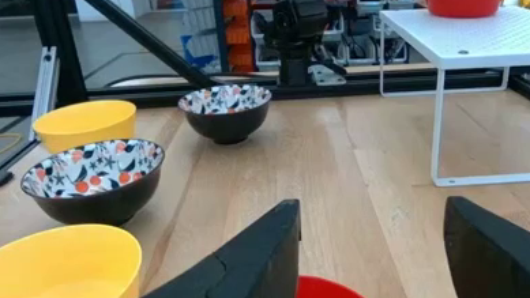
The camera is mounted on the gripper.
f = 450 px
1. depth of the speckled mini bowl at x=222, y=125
Around 54.4cm
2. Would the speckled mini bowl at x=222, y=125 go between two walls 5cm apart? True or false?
False
